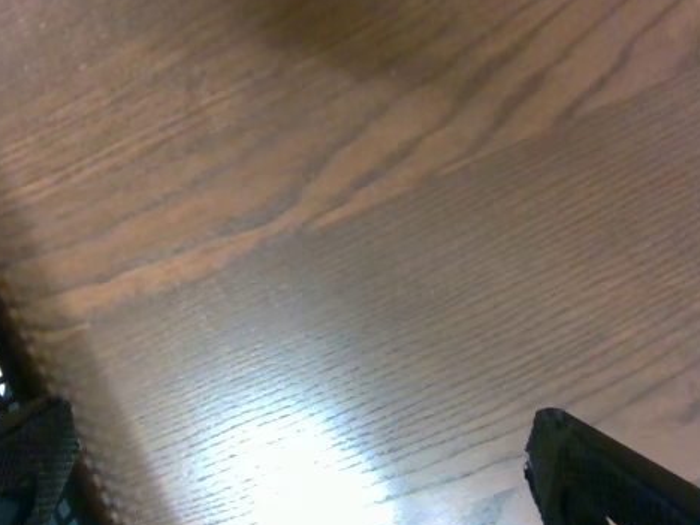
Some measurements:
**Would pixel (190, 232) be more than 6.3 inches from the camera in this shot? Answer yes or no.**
Yes.

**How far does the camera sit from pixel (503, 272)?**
10.9 inches.

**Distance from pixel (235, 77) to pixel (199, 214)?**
3.0 inches.

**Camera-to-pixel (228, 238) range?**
10.5 inches.

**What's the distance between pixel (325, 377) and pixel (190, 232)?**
4.4 inches.

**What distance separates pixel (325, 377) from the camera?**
10.9 inches.

